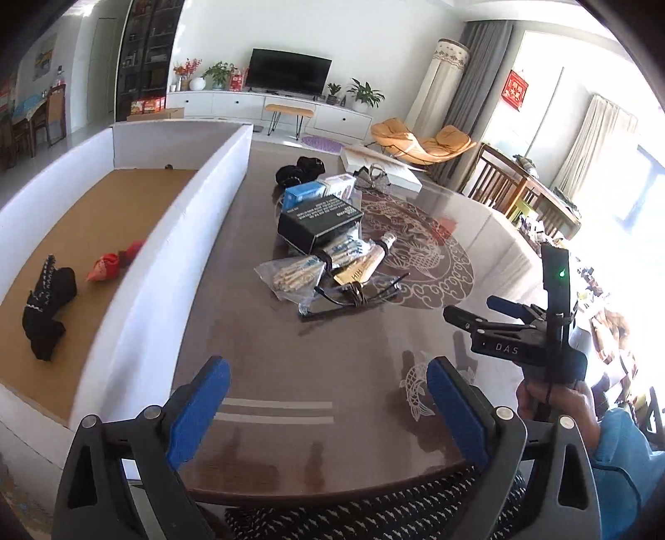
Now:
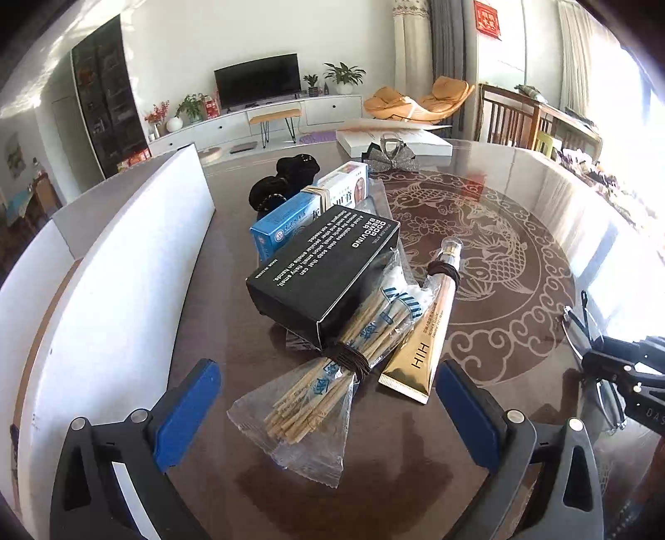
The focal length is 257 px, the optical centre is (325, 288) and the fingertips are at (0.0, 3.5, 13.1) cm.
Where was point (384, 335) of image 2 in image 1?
[343, 253]
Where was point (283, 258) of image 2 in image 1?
[301, 208]
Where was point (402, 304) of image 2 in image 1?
[354, 244]
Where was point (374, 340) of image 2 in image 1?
[338, 253]
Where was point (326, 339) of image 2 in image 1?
[314, 248]
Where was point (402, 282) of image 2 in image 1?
[356, 236]
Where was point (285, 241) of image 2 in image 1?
[303, 201]
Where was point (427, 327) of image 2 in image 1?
[363, 264]
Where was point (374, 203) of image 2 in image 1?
[352, 202]
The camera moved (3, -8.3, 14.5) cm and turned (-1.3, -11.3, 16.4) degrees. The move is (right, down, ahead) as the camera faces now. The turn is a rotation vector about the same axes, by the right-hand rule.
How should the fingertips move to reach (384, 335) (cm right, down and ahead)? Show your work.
In image 1: (343, 253)
Lens distortion: small
Without the rotation = (343, 253) rotated by (1.3, 11.3, -16.4) degrees = (383, 235)
Parallax in y = 235 - 335 = -100 px
Pixels from centre = 235 - 288 = -53 px
Depth = (focal length · move down - pixels from centre · move ahead) / parallax = (257 · (-8.3) - (-53) · 14.5) / (-100) = (-2133.1 - (-768.5)) / (-100) = -1364.6 / (-100) = 13.6 cm
Right of the camera = (x - centre x) · depth / focal length = (384 - 325) · 13.6 / 257 = 3.1 cm
Down from the camera = (y - centre y) · depth / focal length = (335 - 288) · 13.6 / 257 = 2.5 cm
Offset = (right, down, depth) - fingertips = (3.1, 2.5, 13.6) - (0.0, 3.5, 13.1) = (3.1, -1.0, 0.5) cm
Would closing now pinch that exact spot? maybe
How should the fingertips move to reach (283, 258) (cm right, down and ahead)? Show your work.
In image 1: (301, 208)
Lens distortion: small
Without the rotation = (301, 208) rotated by (1.3, 11.3, -16.4) degrees = (329, 205)
Parallax in y = 205 - 258 = -53 px
Pixels from centre = 205 - 288 = -83 px
Depth = (focal length · move down - pixels from centre · move ahead) / parallax = (257 · (-8.3) - (-83) · 14.5) / (-53) = (-2133.1 - (-1203.5)) / (-53) = -929.6 / (-53) = 17.5 cm
Right of the camera = (x - centre x) · depth / focal length = (283 - 325) · 17.5 / 257 = -2.9 cm
Down from the camera = (y - centre y) · depth / focal length = (258 - 288) · 17.5 / 257 = -2.0 cm
Offset = (right, down, depth) - fingertips = (-2.9, -2.0, 17.5) - (0.0, 3.5, 13.1) = (-2.9, -5.5, 4.4) cm
Would closing now pinch that exact spot? no
